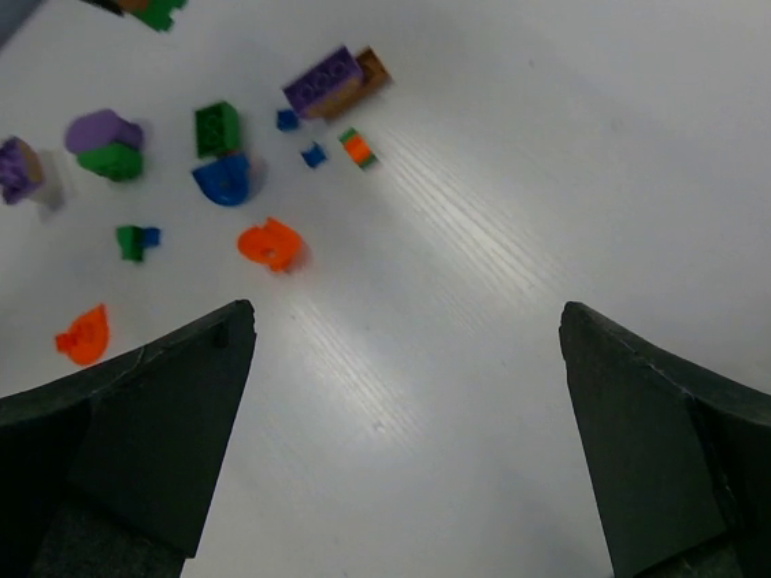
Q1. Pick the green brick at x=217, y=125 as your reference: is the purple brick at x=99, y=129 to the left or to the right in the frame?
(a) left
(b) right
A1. a

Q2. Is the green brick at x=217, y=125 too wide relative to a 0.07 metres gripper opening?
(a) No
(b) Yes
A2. a

